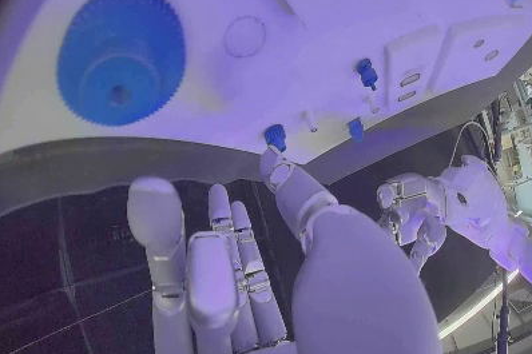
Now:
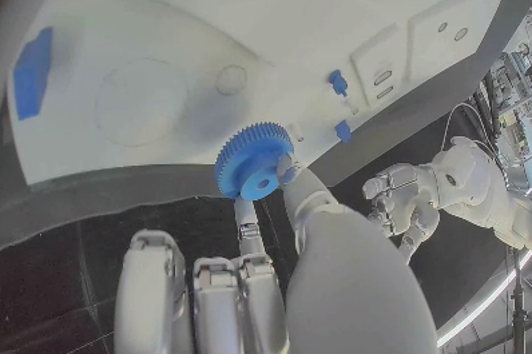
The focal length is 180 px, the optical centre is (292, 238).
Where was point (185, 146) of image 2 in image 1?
[176, 117]
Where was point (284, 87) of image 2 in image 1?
[307, 63]
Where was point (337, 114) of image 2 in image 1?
[355, 109]
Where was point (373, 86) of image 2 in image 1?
[399, 86]
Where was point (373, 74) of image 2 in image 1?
[402, 73]
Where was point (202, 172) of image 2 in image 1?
[195, 153]
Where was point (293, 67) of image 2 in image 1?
[323, 40]
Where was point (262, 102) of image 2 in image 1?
[278, 76]
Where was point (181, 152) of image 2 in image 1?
[170, 125]
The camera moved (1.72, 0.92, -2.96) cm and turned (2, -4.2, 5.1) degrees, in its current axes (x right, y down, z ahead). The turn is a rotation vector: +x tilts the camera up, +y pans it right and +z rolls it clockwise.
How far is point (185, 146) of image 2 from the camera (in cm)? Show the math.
Same point in image 1: (176, 117)
Lens distortion: too large to triangulate
Estimated depth ≈ 14.2 cm
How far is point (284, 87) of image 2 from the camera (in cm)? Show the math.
Same point in image 1: (307, 63)
Lens distortion: too large to triangulate
Estimated depth ≈ 14.0 cm
